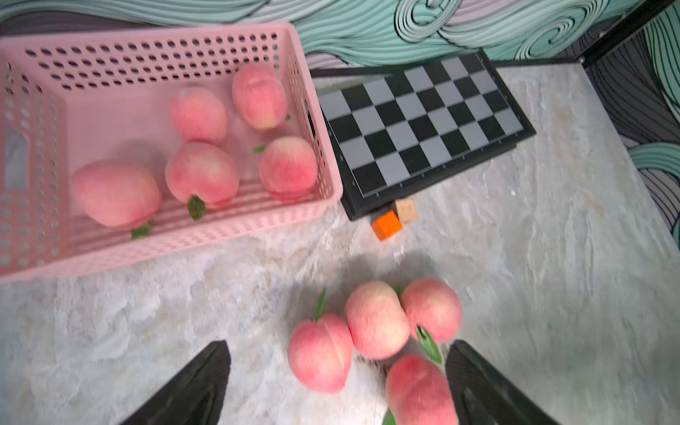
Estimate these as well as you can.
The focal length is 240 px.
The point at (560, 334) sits thirty-seven centimetres from the camera.
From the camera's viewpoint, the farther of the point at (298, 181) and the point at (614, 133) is the point at (614, 133).
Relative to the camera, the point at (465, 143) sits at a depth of thirty-eight centimetres.
